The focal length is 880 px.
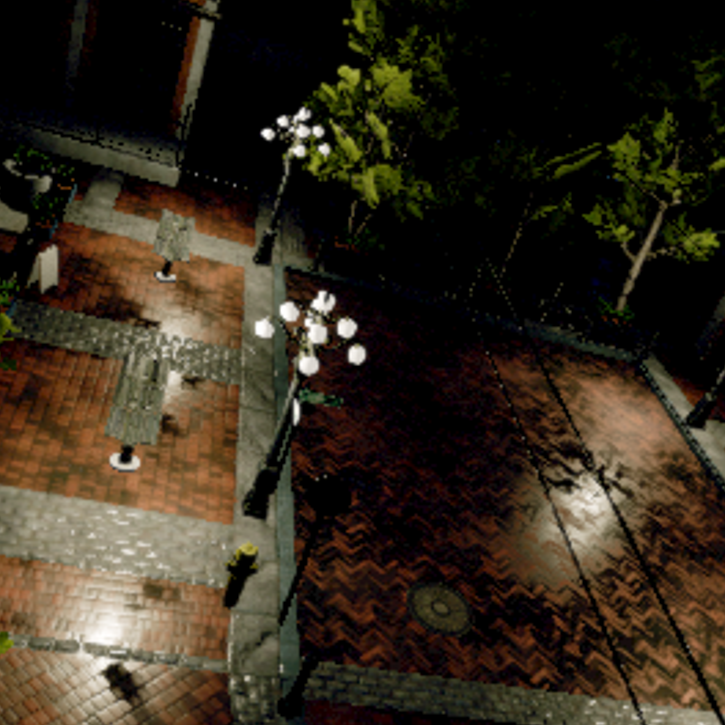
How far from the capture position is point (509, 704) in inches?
453

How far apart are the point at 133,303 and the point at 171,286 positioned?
124 centimetres

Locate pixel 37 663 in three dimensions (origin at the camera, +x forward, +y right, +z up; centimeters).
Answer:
(980, -357, -333)

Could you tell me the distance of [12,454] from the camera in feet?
41.2

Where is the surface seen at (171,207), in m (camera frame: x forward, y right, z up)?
(21.76, -4.58, 3.74)

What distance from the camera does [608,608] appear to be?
45.7 ft

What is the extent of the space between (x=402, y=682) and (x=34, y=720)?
4461mm

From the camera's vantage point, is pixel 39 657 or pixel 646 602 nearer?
pixel 39 657

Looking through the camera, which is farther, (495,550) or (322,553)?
(495,550)

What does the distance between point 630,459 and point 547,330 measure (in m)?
5.27

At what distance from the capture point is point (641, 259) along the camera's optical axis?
73.3ft

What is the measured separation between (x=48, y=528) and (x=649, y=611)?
30.9 ft

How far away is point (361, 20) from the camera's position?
1909cm

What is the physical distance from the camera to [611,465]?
59.1 ft

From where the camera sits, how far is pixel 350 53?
26.1 m

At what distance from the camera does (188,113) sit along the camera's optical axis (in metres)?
23.2

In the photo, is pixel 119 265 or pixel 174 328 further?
pixel 119 265

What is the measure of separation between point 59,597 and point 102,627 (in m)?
0.68

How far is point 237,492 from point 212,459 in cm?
83

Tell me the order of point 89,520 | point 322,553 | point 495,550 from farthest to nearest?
point 495,550
point 322,553
point 89,520

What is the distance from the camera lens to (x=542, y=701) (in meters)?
11.7

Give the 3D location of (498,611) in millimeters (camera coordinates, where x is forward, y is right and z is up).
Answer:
(13056, 2073, -3763)

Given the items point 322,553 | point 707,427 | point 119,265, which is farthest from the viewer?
point 707,427
